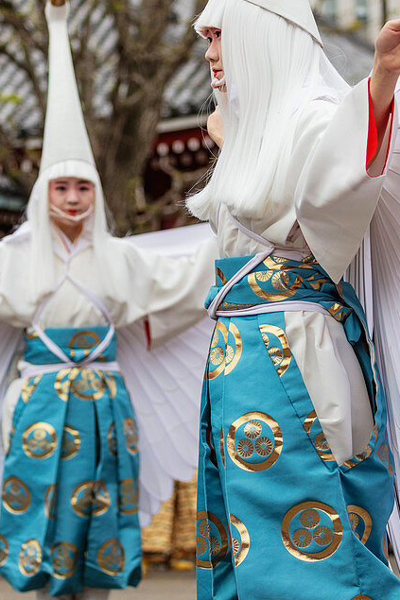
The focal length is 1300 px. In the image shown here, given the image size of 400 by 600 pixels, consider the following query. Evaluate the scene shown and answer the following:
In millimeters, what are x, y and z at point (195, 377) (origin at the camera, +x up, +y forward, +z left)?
(-281, 4717, 17)

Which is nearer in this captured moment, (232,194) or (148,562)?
(232,194)

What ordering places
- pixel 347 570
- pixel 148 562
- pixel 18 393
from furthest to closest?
pixel 148 562, pixel 18 393, pixel 347 570

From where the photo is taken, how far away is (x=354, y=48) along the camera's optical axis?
19.6m

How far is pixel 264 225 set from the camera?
8.33 feet

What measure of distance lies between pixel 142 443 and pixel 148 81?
18.2 feet

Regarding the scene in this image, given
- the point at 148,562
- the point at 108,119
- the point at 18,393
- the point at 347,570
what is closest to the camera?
the point at 347,570

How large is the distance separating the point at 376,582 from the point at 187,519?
602cm

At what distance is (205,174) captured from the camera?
2944 mm

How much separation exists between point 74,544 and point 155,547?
3.96m

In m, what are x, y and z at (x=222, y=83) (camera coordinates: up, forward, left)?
(0.44, 2.69, -0.05)

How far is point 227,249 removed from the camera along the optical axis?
2.66m

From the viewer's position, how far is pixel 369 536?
245cm

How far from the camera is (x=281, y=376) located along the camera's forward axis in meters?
2.45

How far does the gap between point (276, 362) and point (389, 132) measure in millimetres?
479

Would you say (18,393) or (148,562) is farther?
(148,562)

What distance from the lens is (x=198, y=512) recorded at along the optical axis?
2595 mm

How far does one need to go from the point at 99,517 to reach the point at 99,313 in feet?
2.28

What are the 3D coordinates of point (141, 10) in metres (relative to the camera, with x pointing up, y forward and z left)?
(2.29, 10.41, 0.47)

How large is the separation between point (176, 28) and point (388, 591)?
13578 mm

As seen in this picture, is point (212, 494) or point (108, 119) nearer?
point (212, 494)

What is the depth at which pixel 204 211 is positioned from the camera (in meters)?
2.73

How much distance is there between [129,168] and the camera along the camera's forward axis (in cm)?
988
